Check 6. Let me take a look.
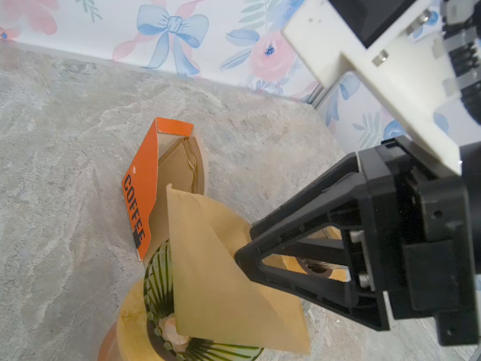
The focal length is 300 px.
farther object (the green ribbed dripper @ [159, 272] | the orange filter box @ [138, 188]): orange filter box
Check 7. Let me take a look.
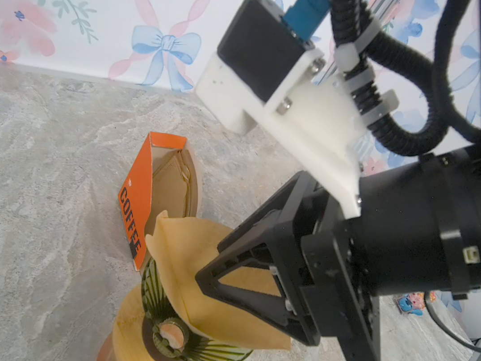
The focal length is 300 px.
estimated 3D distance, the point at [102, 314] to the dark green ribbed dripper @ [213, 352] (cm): 19.3
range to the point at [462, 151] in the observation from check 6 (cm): 13.9
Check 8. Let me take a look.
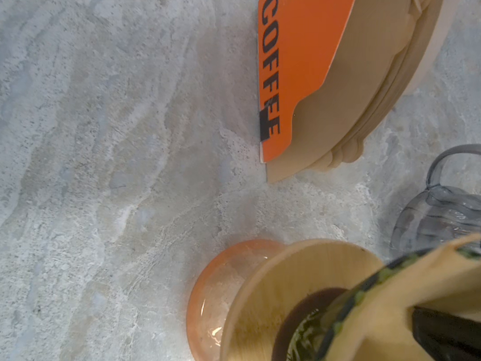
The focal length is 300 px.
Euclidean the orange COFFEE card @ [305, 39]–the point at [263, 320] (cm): 14.5
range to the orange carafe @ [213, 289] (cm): 21.1
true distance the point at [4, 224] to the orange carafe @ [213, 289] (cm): 13.8
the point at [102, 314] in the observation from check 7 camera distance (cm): 31.4
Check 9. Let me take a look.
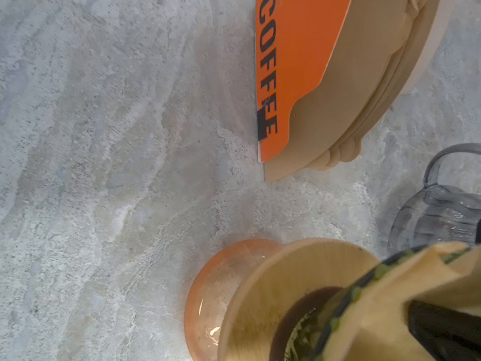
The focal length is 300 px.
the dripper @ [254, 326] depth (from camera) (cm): 12.1
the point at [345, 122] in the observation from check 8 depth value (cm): 20.5
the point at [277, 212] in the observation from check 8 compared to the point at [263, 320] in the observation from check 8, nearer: point at [263, 320] in the observation from check 8
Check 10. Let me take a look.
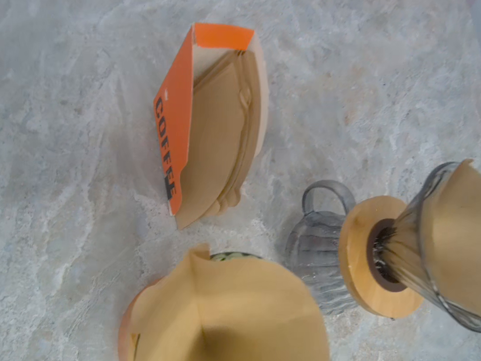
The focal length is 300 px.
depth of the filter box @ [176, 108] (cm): 25.7
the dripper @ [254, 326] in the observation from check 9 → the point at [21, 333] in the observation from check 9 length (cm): 15.8
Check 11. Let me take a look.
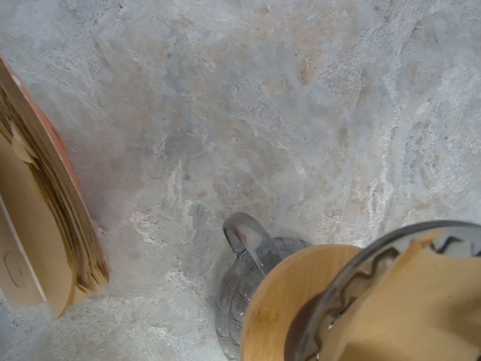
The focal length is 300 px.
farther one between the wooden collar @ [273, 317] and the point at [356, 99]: point at [356, 99]
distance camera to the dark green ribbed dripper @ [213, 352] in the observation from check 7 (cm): 17.9
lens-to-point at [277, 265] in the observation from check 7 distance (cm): 14.0
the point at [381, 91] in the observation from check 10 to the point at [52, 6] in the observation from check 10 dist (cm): 42.6
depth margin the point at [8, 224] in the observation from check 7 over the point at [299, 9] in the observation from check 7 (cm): 20.9
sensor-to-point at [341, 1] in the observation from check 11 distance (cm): 30.3
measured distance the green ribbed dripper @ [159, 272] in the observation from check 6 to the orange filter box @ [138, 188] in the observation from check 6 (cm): 20.1
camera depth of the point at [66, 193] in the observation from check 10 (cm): 27.2
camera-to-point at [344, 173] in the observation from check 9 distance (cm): 26.2
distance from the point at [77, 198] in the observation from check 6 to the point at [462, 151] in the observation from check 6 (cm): 38.2
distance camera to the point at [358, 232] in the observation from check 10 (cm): 25.1
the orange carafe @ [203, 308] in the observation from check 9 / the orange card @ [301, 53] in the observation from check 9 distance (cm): 16.8
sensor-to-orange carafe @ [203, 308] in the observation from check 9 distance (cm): 20.7
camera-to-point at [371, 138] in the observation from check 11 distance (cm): 28.9
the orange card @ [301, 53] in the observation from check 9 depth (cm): 18.3
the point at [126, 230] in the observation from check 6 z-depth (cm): 37.6
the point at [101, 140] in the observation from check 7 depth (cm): 48.1
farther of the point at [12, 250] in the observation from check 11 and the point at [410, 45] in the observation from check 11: point at [410, 45] in the observation from check 11
